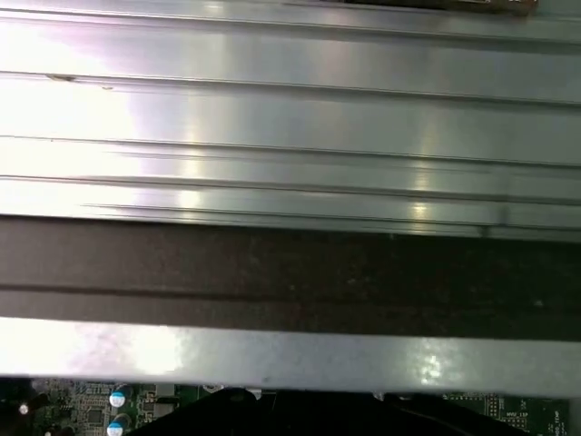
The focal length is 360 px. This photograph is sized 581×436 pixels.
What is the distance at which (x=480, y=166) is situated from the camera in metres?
0.224

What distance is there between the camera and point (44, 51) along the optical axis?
220 millimetres

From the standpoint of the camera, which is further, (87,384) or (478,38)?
(478,38)

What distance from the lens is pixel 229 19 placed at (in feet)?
0.736

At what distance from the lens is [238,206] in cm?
22.4

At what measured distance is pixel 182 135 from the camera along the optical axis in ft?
0.737

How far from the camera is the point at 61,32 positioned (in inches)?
8.68

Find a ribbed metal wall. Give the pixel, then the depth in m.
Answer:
[290,117], 0.225 m

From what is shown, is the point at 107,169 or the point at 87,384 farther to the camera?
the point at 107,169

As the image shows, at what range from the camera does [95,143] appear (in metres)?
0.224

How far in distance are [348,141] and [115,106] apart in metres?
0.148

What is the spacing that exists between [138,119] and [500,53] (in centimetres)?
23.1

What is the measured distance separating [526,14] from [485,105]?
0.207 feet

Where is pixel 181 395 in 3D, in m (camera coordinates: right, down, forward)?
(-0.056, 0.089, 0.183)

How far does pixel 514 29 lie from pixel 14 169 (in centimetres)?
32.3

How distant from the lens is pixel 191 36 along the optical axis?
0.223 meters

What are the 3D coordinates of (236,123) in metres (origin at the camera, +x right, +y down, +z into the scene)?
(-0.034, -0.062, 0.225)
